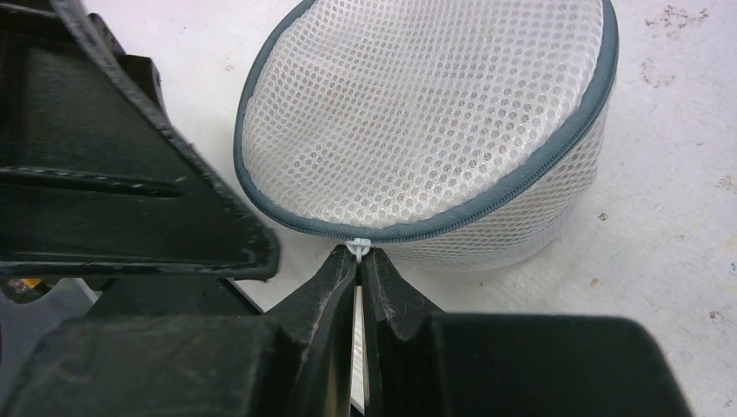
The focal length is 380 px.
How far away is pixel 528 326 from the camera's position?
3.3 centimetres

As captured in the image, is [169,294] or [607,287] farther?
[169,294]

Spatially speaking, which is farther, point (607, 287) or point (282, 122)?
point (607, 287)

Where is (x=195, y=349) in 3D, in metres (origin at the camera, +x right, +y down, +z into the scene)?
(-0.015, 0.012, 0.032)

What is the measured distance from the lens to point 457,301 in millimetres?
249

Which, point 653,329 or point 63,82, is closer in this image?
point 63,82

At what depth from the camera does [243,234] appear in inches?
4.42

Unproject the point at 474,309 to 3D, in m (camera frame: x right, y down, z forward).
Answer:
(0.071, 0.066, 0.245)

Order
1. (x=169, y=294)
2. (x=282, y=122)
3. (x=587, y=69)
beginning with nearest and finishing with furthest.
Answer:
(x=587, y=69) < (x=282, y=122) < (x=169, y=294)

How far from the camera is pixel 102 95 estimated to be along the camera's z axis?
0.100 metres

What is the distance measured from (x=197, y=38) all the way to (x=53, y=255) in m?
0.356

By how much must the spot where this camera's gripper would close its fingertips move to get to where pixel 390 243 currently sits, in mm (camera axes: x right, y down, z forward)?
(12, -6, -19)

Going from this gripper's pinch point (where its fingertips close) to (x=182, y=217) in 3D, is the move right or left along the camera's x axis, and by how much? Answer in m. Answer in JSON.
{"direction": "left", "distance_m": 0.049}

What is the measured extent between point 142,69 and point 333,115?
4.51 inches

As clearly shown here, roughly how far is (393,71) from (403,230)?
7.3 centimetres

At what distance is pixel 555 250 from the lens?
24.2 centimetres

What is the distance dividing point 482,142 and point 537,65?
3.3 cm

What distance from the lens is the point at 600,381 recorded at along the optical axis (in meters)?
0.030

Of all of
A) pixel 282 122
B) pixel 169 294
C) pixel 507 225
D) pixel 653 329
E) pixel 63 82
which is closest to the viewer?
pixel 63 82

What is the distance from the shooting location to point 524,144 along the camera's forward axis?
0.389 feet

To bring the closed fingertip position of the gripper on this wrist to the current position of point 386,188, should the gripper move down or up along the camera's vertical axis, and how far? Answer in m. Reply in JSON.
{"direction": "up", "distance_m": 0.025}

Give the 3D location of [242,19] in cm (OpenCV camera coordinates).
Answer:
(-12.4, -18.9, 37.5)

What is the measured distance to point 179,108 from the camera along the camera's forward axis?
361 mm

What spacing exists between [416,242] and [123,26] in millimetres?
461

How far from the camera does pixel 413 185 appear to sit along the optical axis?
13.0 cm

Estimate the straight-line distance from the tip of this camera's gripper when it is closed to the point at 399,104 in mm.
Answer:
62

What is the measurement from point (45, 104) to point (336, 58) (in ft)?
0.365
